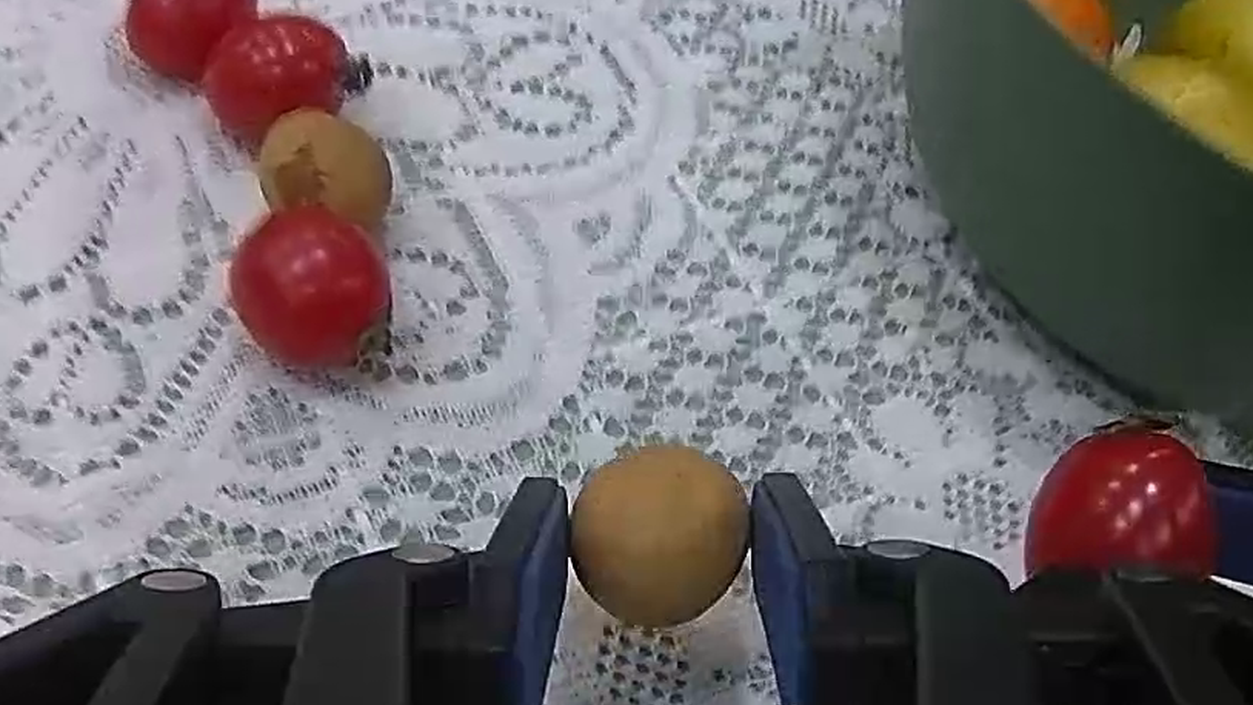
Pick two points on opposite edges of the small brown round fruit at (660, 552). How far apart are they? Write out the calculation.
Actual size ≈ 2.5 cm
Edges: (660, 444), (660, 631)
Apparent size = 631 - 444 = 187 px
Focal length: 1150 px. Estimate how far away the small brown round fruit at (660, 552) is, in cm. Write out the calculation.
Distance from the camera = focal length · actual size / apparent size = 1150 · 2.5 / 187 = 15.4 cm
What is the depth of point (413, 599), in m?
0.103
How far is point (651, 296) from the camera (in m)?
0.238
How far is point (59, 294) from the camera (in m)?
0.204
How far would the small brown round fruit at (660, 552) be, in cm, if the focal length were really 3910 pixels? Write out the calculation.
Distance from the camera = focal length · actual size / apparent size = 3910 · 2.5 / 187 = 52.3 cm
